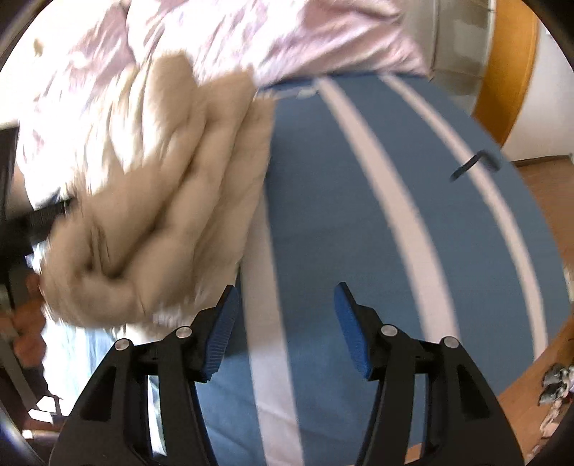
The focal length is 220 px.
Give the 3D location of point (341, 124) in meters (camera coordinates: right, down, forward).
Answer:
(0.071, -0.141, 0.254)

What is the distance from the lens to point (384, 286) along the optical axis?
0.491ft

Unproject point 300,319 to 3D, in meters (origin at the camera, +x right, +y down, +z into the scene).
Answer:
(0.010, 0.062, 0.151)

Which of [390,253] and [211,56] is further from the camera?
[211,56]

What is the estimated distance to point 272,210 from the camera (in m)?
0.206

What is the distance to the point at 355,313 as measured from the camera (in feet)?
0.272

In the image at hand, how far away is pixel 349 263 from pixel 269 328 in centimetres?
7.8

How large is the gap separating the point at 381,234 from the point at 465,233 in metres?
0.087

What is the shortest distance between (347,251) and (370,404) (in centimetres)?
11.9

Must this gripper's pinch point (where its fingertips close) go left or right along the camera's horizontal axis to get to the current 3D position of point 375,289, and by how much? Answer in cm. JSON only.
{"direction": "right", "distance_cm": 6.4}

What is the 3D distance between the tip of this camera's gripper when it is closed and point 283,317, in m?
0.035

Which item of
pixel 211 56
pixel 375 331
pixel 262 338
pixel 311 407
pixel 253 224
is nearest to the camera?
pixel 375 331

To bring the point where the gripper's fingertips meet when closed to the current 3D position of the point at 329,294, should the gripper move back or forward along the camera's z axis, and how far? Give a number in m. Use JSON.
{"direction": "forward", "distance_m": 0.027}

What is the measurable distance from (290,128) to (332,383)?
28.0 cm

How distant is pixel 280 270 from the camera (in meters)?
0.174

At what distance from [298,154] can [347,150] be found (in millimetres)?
56

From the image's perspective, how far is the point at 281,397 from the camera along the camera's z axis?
124 mm

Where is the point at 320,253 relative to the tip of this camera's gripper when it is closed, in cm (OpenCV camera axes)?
(2.6, -2.1, 4.5)

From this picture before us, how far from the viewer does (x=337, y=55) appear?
0.920 ft

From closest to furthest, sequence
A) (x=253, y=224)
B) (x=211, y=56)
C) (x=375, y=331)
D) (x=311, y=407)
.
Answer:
(x=375, y=331) → (x=311, y=407) → (x=253, y=224) → (x=211, y=56)

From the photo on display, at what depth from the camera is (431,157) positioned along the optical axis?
20.0 centimetres

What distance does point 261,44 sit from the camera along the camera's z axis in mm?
257

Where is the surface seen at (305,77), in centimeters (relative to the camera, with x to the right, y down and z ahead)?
(3.3, -27.9, 32.1)

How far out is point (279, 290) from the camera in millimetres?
165

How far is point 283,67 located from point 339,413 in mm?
443

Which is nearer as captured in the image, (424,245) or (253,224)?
(424,245)
